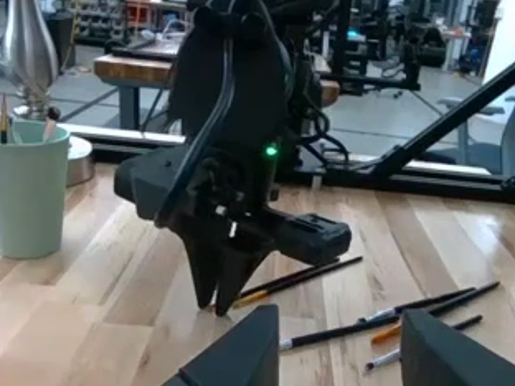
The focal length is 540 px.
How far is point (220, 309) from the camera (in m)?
0.421
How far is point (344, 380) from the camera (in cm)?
37.4
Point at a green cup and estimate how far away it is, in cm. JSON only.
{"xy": [20, 169], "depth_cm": 43.4}
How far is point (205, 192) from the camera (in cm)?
32.9
